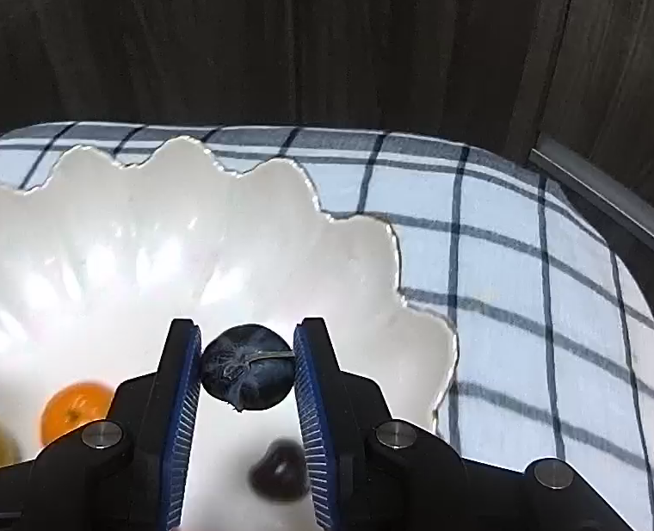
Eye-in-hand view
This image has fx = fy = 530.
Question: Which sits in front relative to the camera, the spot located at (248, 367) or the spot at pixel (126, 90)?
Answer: the spot located at (248, 367)

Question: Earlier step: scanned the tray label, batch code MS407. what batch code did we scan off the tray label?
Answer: The batch code was MS407.

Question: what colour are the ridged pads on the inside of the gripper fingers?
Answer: Blue

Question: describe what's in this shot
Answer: A two-finger gripper holds a dark round fruit over a white scalloped dish with an orange fruit and a dark glossy item in it, on a checked cloth.

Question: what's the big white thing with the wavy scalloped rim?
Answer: A bowl or dish

